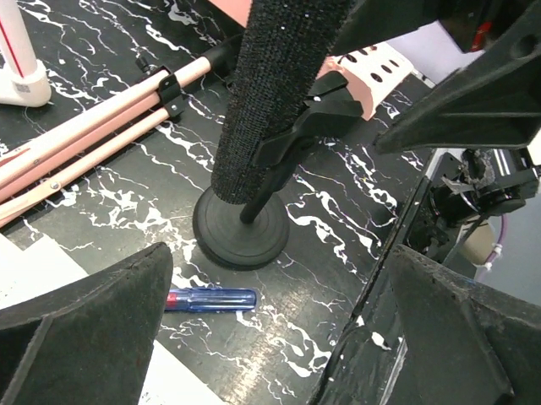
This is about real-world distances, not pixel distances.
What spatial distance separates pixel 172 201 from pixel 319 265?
0.182 m

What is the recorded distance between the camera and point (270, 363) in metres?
0.367

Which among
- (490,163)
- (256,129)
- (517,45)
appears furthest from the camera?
(490,163)

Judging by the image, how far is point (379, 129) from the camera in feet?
1.824

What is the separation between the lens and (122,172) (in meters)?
0.399

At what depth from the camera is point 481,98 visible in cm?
17.3

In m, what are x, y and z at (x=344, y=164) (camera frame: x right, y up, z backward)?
(0.103, 0.052, -0.504)

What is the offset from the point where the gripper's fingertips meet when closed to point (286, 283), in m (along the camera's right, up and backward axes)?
(0.014, -0.072, -0.257)

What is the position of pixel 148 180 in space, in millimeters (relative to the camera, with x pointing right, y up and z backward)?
(-133, 24, -405)

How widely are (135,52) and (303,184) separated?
0.885 ft

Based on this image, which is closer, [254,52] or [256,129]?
[254,52]

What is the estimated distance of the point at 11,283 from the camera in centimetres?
32.3

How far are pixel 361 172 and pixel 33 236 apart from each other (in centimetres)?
39.1

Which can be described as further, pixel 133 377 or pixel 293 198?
pixel 293 198

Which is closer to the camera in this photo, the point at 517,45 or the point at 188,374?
the point at 517,45

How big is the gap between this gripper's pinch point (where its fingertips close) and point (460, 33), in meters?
0.183

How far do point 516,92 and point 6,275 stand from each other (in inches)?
15.77

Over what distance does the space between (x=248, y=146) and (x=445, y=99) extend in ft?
0.340

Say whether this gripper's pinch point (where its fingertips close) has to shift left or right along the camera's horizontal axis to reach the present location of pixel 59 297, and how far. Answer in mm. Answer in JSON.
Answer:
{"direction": "left", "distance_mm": 55}

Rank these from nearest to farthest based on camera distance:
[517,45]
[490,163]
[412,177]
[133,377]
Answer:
[133,377]
[517,45]
[490,163]
[412,177]

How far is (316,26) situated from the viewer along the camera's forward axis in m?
0.142

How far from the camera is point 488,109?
6.85 inches

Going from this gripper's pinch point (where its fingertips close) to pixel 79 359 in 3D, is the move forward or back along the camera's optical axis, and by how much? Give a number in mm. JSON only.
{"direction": "back", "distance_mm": 66}

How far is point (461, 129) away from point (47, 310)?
0.642ft

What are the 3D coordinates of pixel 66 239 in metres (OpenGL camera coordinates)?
(-0.195, -0.035, -0.355)

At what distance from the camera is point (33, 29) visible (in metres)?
0.436

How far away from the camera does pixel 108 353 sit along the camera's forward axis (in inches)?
3.84
